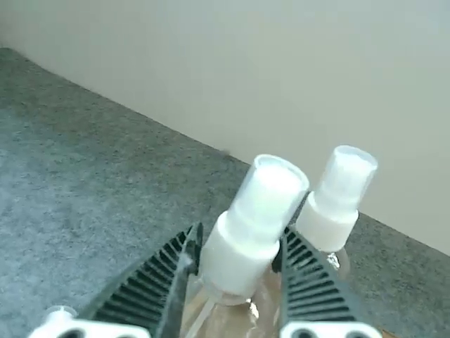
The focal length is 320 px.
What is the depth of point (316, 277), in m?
0.093
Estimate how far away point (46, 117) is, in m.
0.375
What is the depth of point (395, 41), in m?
0.258
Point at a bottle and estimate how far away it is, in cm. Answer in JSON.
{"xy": [328, 215], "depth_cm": 12.8}
